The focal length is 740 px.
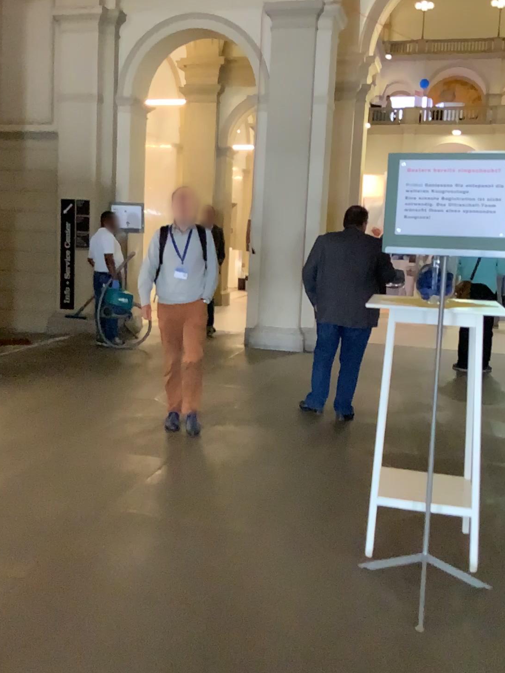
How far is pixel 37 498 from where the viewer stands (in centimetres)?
392

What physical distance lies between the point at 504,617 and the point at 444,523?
851 millimetres

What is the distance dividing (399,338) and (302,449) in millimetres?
1917

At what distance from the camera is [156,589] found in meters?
3.03

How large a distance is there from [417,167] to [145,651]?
208 cm

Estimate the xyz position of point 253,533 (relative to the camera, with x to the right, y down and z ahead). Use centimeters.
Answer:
(0, 96, 364)

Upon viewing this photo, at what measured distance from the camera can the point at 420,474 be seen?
3758 millimetres

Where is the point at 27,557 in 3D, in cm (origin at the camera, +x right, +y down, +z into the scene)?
(-98, 97, 323)

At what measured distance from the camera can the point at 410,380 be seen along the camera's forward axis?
344 cm

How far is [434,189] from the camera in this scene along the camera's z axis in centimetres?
294

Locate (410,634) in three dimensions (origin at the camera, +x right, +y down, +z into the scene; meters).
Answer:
(0.59, 1.11, 2.81)

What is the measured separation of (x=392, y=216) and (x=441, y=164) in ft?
0.91

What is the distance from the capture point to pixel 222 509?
3926mm

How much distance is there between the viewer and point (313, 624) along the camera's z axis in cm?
284

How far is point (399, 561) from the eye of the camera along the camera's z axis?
3.39 metres

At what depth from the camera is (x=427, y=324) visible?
3.15 meters
